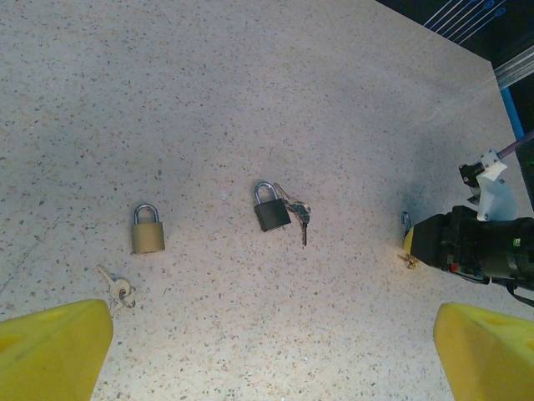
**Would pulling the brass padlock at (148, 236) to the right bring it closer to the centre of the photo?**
yes

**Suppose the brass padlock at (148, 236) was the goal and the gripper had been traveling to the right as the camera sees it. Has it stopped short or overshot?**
overshot

